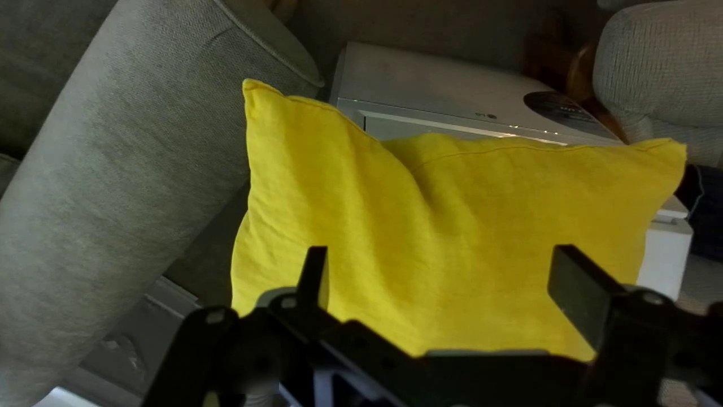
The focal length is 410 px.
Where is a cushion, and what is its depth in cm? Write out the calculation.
Pixel: (452, 191)
Edge pixels: (247, 205), (641, 262)
Span in pixels = sqrt((641 - 247)^2 + (262 - 205)^2) = 398 px
Real span: about 34.4 cm
Distance = focal length * real span / span in pixels = 410 * 34.4 / 398 = 35.4 cm
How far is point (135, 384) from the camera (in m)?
1.224
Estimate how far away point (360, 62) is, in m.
0.845
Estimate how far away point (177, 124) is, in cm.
52.6
